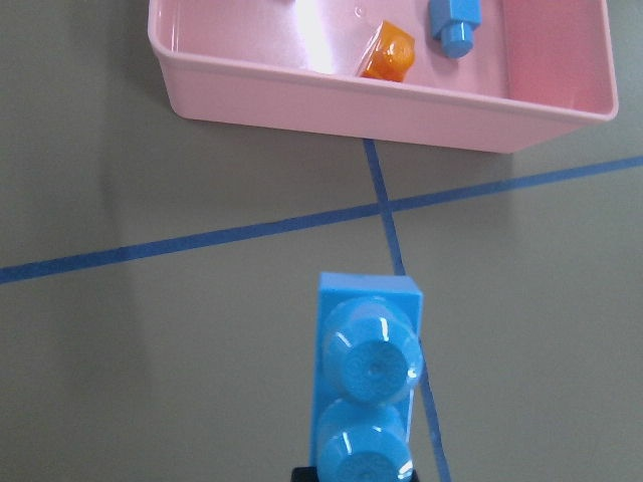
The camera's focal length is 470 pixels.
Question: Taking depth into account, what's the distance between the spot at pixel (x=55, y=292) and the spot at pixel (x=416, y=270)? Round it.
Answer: 26 centimetres

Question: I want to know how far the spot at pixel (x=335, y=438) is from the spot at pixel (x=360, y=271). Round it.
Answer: 25 centimetres

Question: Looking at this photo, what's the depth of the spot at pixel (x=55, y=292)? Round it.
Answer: 31 centimetres

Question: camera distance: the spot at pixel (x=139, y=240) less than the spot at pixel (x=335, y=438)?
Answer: no

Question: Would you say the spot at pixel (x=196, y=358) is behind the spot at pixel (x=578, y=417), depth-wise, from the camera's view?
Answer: no

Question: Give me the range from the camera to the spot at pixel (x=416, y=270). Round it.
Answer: 38 centimetres

